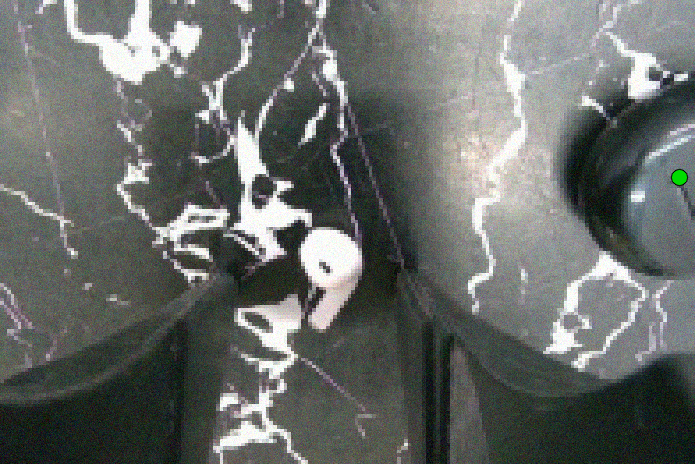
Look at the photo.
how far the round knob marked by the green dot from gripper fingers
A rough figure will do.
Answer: Approximately 9cm.
